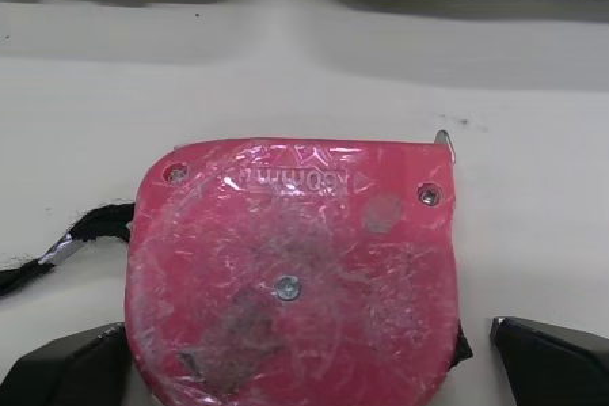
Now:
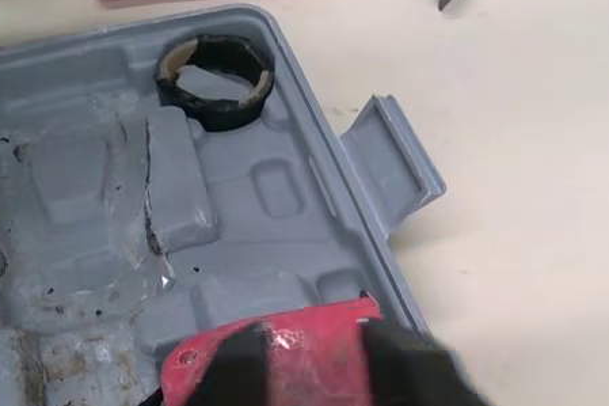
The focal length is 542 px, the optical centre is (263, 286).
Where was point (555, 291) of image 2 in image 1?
out of view
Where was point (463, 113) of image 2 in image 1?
out of view
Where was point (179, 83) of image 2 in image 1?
out of view
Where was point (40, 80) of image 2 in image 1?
out of view
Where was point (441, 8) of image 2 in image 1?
out of view
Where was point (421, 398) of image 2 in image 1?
on the gripper
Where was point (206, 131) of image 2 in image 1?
out of view
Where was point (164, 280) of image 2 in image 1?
out of view
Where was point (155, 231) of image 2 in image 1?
out of view
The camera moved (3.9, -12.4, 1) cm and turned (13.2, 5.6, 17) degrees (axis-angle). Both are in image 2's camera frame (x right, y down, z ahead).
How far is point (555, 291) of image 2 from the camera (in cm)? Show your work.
In image 1: out of view, so can't triangulate
Depth ≈ 18.1 cm
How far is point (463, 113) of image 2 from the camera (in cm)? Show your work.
In image 1: out of view, so can't triangulate
Depth ≈ 22.5 cm
